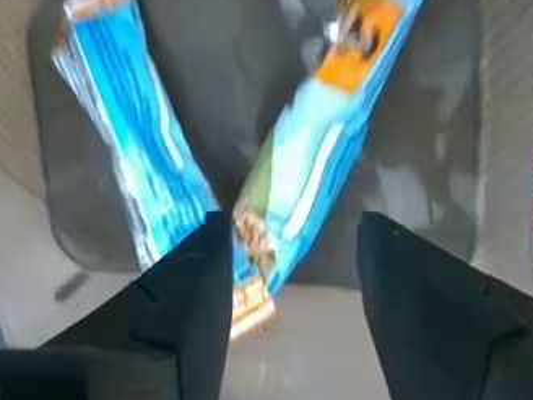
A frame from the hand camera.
* **shift to point the fingers at the blue bar at column 129, row 119:** 5.3 cm to the left, 0.2 cm up.
* **remaining fingertip advance to the blue bar at column 129, row 119:** 7.7 cm.
